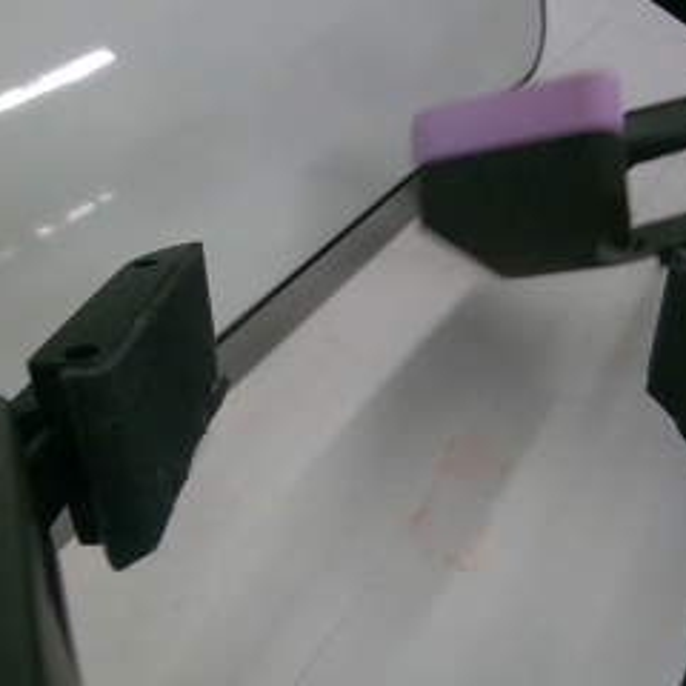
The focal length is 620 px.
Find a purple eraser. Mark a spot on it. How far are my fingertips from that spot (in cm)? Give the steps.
Where the fingertips would meet: pixel (425, 316), depth ~ 10.8 cm
Purple eraser: pixel (558, 107), depth ~ 14.1 cm
Forward = object depth - fingertip depth = 14.1 - 10.8 = 3.3 cm
Right of the fingertips ~ 3.2 cm
Down from the fingertips ~ -4.9 cm
Distance = sqrt(forward**2 + right**2 + down**2) = sqrt(3.3**2 + 3.2**2 + (-4.9)**2) = 6.7 cm
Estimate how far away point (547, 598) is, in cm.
21.9
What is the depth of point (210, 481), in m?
0.203
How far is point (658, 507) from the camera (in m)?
0.251
